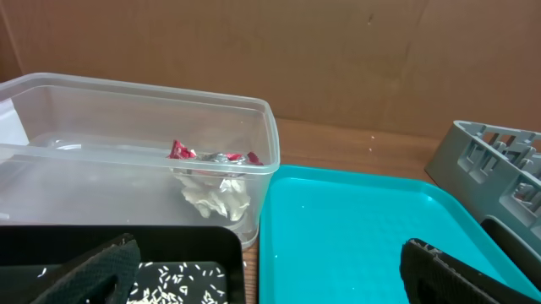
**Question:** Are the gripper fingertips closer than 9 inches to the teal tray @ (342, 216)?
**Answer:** no

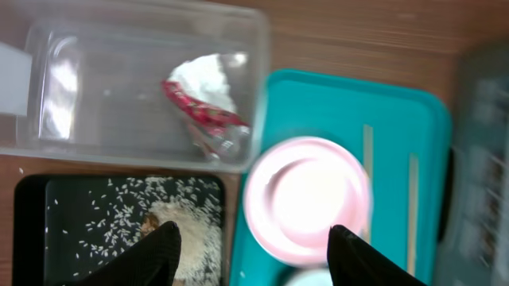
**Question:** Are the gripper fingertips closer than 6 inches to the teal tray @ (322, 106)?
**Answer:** no

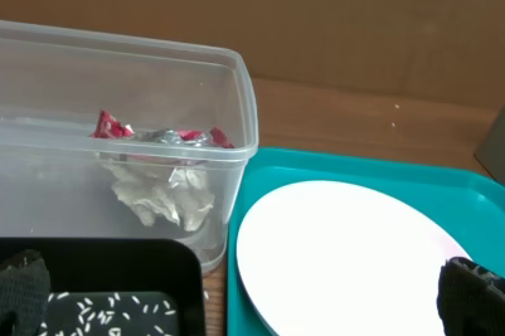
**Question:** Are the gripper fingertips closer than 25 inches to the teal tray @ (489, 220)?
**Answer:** yes

